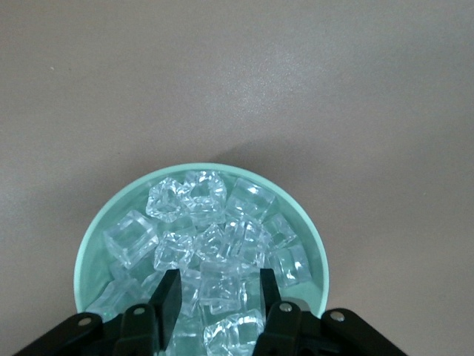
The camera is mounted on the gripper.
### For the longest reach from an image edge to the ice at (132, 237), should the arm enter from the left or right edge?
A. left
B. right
B

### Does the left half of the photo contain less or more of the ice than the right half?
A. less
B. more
B

